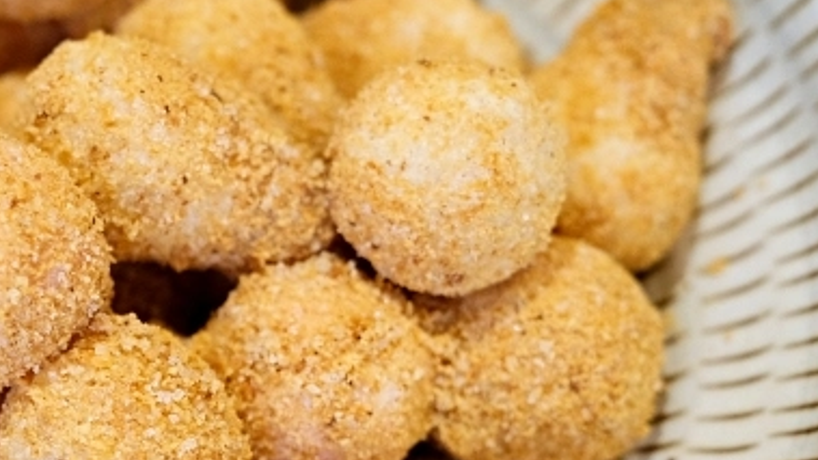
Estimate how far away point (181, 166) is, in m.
0.307
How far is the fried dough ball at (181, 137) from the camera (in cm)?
32.1
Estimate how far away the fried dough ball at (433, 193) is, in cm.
29.5
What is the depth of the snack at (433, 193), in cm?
29.5
